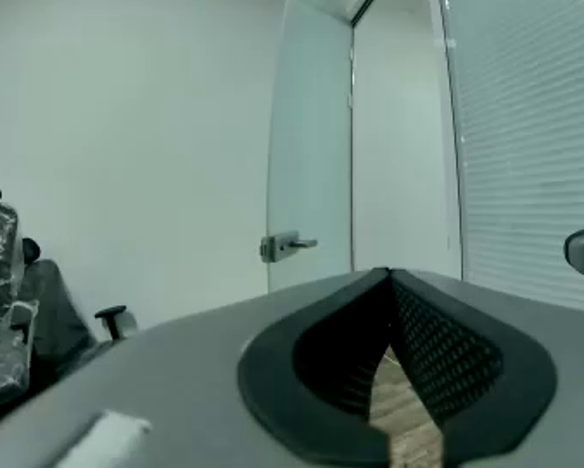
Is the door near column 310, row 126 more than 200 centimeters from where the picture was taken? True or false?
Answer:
False.
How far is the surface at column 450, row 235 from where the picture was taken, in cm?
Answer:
About 60.8 centimeters.
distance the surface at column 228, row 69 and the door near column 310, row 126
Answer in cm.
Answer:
About 87.7 centimeters.
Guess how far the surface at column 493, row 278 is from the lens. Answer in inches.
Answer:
About 20.3 inches.
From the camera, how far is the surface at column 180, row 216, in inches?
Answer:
About 58.4 inches.
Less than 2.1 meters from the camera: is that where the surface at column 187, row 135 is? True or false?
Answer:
True.
